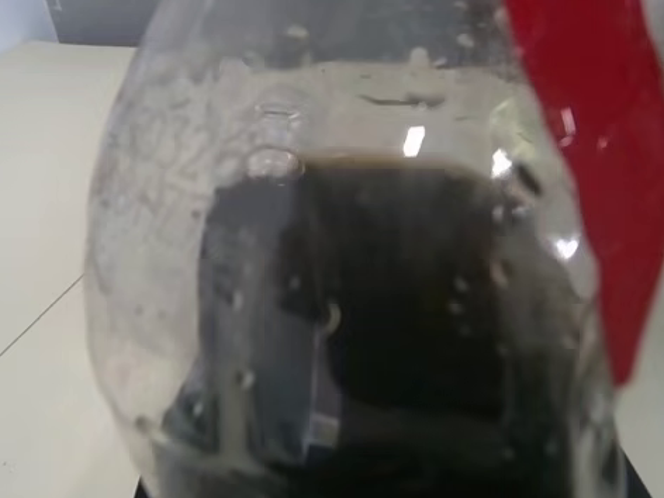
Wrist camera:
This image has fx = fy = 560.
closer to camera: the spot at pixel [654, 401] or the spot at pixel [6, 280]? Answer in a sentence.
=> The spot at pixel [654, 401] is nearer the lens.
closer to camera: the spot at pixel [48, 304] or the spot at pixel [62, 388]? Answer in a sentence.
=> The spot at pixel [62, 388] is nearer the lens.
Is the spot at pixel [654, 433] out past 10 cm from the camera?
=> yes
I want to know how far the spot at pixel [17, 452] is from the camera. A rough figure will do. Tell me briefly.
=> Approximately 23 cm.
